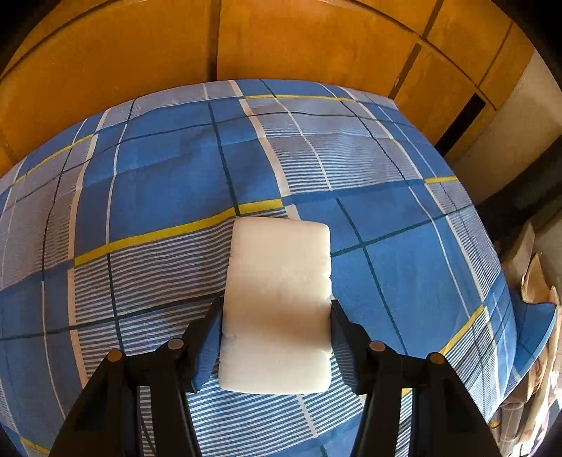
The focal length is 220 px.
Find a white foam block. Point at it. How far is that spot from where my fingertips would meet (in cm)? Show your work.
Where the fingertips would meet: pixel (278, 303), depth ≈ 12.9 cm
White foam block: pixel (277, 302), depth ≈ 10.8 cm
Forward = object depth − fingertip depth = 10.8 − 12.9 = -2.1 cm
Right of the fingertips ≈ 0.0 cm
Down from the fingertips ≈ -0.7 cm
Straight-line distance = √(forward² + right² + down²) = √((-2.1)² + 0.0² + (-0.7)²) = 2.2 cm
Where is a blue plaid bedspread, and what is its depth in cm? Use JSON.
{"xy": [158, 182], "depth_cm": 14.8}
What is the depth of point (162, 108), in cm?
19.1
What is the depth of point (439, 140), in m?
0.55
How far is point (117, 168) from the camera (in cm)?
14.8
